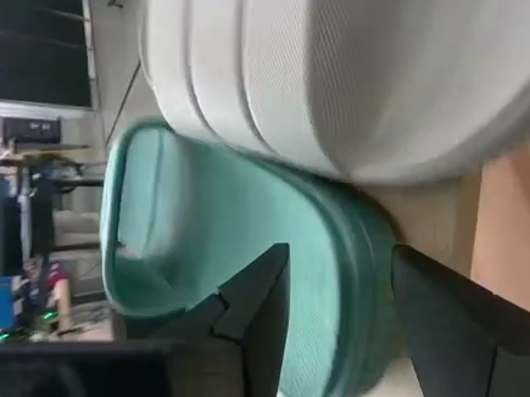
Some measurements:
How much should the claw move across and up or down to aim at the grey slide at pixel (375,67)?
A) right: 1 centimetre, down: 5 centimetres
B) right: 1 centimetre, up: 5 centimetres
B) right: 1 centimetre, up: 5 centimetres
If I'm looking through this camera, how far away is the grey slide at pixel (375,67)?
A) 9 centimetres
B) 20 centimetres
A) 9 centimetres
